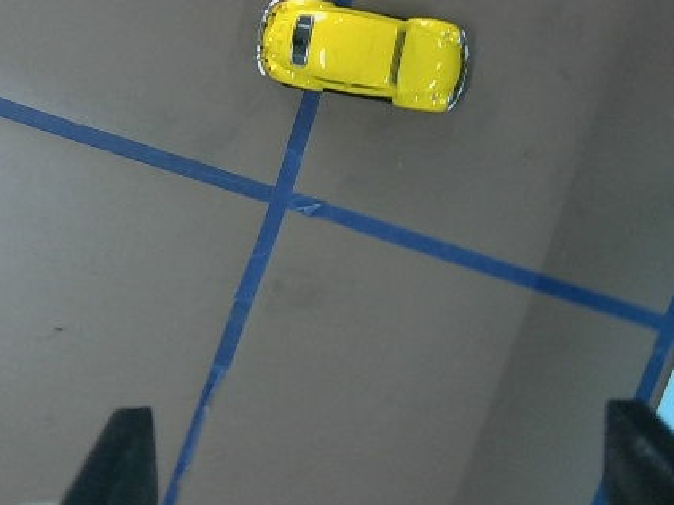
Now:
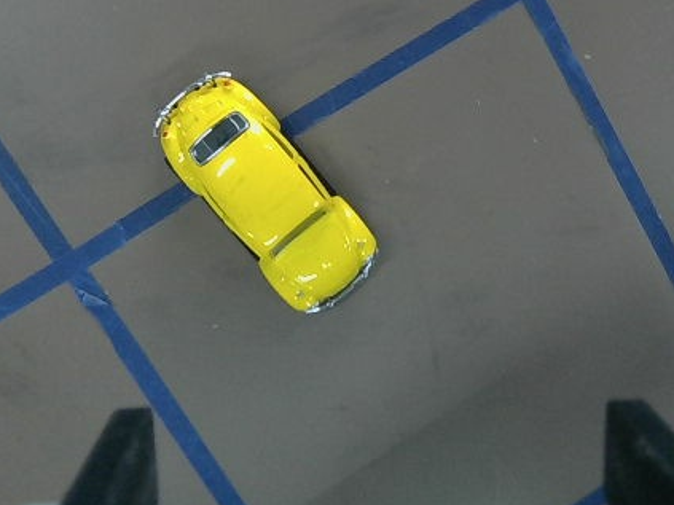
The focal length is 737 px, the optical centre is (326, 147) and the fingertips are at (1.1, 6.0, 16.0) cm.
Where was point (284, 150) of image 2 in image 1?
[349, 14]
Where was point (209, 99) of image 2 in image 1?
[277, 24]
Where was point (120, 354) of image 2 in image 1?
[355, 228]
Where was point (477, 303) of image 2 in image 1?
[561, 13]
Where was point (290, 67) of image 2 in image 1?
out of view
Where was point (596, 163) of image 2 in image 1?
out of view
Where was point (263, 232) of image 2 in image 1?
[377, 75]
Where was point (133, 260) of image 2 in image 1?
[315, 164]
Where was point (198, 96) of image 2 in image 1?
[269, 28]
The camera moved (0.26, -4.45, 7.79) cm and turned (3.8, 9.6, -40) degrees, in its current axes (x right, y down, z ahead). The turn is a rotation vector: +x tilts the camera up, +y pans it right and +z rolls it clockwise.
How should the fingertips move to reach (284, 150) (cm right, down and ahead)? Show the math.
Match in image 1: (349, 14)
Lens distortion: small
Without the rotation = (349, 14) rotated by (-3.8, -9.6, 40) degrees = (298, 64)
Disparity in y = 64 - 150 = -86 px
Pixels from centre = 64 - 147 = -83 px
Depth = (focal length * move down - pixels from centre * move ahead) / disparity = (737 * (-4.45) - (-83) * 7.79) / (-86) = (-3279.65 - (-646.57)) / (-86) = -2633.08 / (-86) = 30.6 cm
Right of the camera = (x - centre x) * depth / focal length = (284 - 326) * 30.6 / 737 = -1.7 cm
Down from the camera = (y - centre y) * depth / focal length = (150 - 147) * 30.6 / 737 = 0.1 cm
Offset = (right, down, depth) - fingertips = (-1.7, 0.1, 30.6) - (1.1, 6.0, 16.0) = (-2.8, -5.9, 14.6) cm
If I closed now, would that point be between the fingertips? no
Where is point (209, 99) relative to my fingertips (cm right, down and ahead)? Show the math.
Match in image 1: (277, 24)
Lens distortion: small
Without the rotation = (277, 24) rotated by (-3.8, -9.6, 40) degrees = (237, 24)
Disparity in y = 24 - 99 = -75 px
Pixels from centre = 24 - 147 = -123 px
Depth = (focal length * move down - pixels from centre * move ahead) / disparity = (737 * (-4.45) - (-123) * 7.79) / (-75) = (-3279.65 - (-958.17)) / (-75) = -2321.48 / (-75) = 31.0 cm
Right of the camera = (x - centre x) * depth / focal length = (209 - 326) * 31.0 / 737 = -4.9 cm
Down from the camera = (y - centre y) * depth / focal length = (99 - 147) * 31.0 / 737 = -2.0 cm
Offset = (right, down, depth) - fingertips = (-4.9, -2.0, 31.0) - (1.1, 6.0, 16.0) = (-6.0, -8.0, 15.0) cm
If I closed now, would that point be between the fingertips? no
